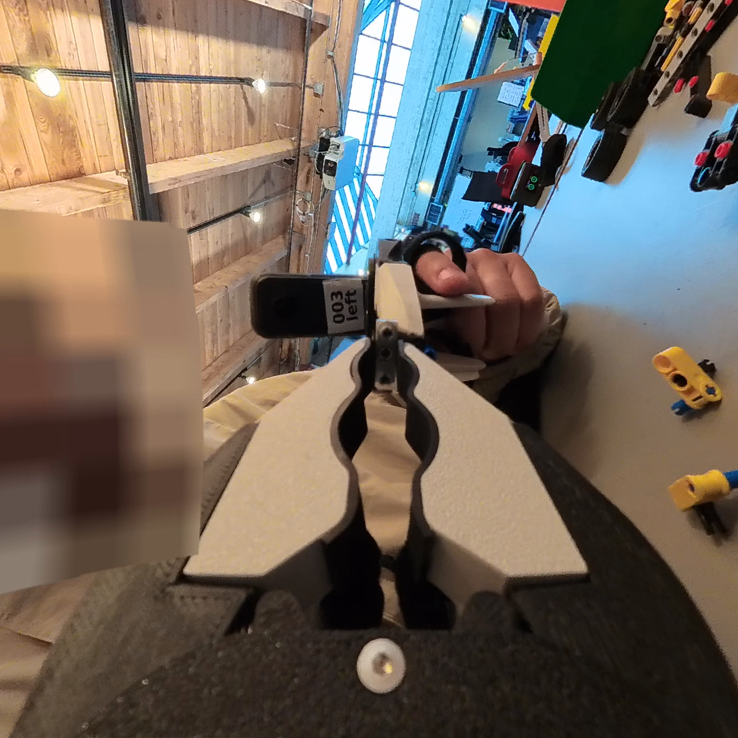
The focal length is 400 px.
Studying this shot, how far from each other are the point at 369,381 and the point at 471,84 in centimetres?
107.0

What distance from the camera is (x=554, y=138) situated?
752 mm

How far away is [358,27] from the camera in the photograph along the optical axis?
4.553 metres

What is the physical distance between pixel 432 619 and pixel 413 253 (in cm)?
24.6

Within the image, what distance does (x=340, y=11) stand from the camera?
4.425 m

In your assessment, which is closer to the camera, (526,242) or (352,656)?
(352,656)

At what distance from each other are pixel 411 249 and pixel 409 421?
0.136m

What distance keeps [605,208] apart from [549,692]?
0.418 m

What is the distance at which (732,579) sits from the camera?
100mm

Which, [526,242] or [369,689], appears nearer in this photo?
[369,689]

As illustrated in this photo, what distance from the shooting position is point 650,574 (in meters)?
0.059

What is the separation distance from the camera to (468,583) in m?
0.065

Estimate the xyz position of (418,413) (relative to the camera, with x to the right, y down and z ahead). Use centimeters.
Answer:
(1.3, 1.2, 10.0)

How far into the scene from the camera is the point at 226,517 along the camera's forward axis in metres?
0.073

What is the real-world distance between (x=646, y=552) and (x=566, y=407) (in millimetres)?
220

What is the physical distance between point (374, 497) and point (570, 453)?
21.0 centimetres

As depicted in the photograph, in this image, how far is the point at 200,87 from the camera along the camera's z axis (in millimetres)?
3640

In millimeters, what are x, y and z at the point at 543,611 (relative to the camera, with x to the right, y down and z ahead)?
(26, 36, 56)

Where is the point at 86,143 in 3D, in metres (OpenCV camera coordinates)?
(-1.868, -1.484, 2.905)

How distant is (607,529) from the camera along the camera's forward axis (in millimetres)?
67
